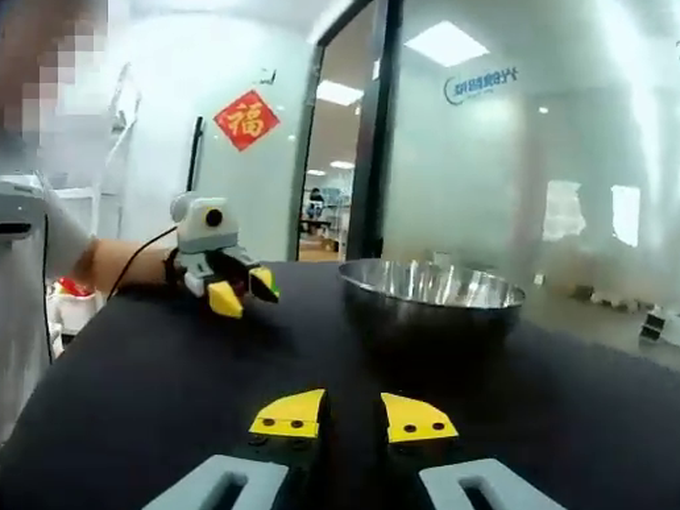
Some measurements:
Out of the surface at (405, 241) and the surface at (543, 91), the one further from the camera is the surface at (405, 241).
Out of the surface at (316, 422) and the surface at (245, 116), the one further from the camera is the surface at (245, 116).
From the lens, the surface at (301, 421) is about 0.078 m away.
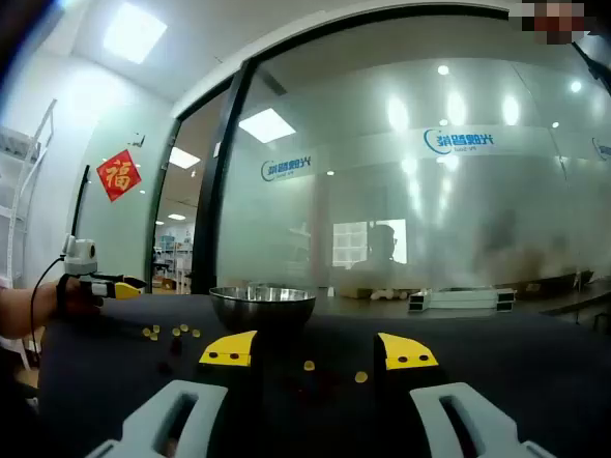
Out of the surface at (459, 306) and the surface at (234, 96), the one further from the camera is the surface at (234, 96).
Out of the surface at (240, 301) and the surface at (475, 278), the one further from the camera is the surface at (475, 278).
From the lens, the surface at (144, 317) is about 0.362 m away.
